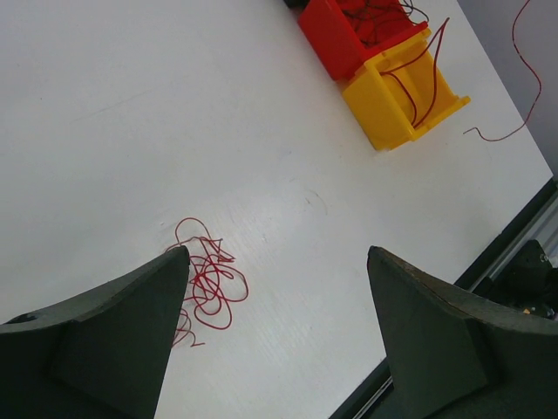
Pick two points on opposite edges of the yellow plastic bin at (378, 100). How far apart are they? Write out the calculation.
Physical size ≈ 11.7 cm
Edge pixels: (380, 53), (426, 132)
Size in the image = √((426 − 380)² + (132 − 53)²) = 91 px
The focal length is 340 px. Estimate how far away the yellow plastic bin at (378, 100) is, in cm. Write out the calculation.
Distance = focal length × physical size ÷ size in the image = 340 × 11.7 ÷ 91 = 43.7 cm
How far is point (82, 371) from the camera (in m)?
0.07
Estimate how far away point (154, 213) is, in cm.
37.4
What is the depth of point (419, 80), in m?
0.55
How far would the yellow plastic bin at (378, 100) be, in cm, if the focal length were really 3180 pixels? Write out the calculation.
Distance = focal length × physical size ÷ size in the image = 3180 × 11.7 ÷ 91 = 408.9 cm
